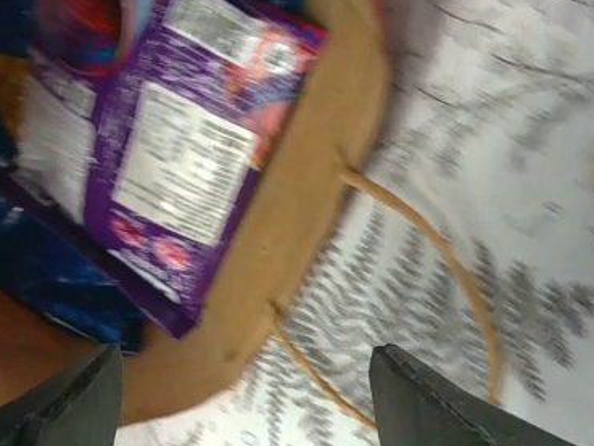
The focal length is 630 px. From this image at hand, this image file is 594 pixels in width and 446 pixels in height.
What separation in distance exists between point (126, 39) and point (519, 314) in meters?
0.184

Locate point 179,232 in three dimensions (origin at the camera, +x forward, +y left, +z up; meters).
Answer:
(0.281, 0.054, -0.004)

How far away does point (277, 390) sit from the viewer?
251 mm

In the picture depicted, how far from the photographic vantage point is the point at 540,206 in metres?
0.175

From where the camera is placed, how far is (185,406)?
288 mm

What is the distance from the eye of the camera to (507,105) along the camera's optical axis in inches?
7.37

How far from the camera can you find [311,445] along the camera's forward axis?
0.759 ft

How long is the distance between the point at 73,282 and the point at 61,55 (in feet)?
0.392

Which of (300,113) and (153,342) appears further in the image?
(153,342)

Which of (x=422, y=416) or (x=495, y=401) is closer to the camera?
(x=422, y=416)

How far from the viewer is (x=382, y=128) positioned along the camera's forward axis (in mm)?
225

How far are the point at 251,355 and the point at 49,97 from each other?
0.485 feet

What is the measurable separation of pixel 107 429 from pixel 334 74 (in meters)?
0.146

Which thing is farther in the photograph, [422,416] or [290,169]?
[290,169]

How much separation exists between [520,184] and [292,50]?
0.104 m

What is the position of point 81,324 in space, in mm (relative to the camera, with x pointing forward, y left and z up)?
(322, 115, -53)

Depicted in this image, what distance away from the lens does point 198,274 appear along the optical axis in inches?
11.40

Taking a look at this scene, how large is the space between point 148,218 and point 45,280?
92 millimetres

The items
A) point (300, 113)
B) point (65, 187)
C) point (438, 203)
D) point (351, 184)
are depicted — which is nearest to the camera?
point (438, 203)

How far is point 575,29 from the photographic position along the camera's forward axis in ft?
0.573

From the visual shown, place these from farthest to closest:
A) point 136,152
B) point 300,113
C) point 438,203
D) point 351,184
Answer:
point 136,152, point 300,113, point 351,184, point 438,203

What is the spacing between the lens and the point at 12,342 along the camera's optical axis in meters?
0.314

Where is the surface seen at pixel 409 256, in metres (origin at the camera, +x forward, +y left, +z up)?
(0.207, -0.036, -0.011)
